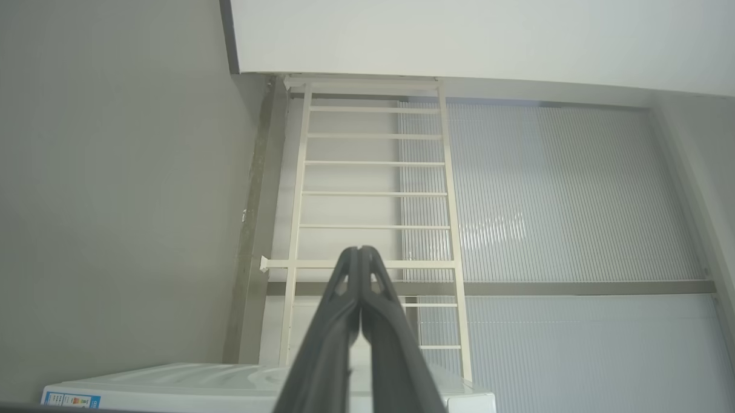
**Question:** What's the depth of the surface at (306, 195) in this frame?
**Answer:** That's 1.35 meters.

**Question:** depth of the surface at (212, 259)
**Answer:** The surface at (212, 259) sits about 1.03 meters away.

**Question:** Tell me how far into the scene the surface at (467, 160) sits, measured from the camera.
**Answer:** Approximately 1.44 meters.

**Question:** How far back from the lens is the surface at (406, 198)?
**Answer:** The camera is 1.34 meters from the surface at (406, 198).

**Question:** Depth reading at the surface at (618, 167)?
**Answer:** About 1.41 meters from the camera.

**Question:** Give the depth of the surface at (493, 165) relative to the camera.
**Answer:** Looks like 1.43 meters.

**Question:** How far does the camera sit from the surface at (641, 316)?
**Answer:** About 1.25 meters from the camera.

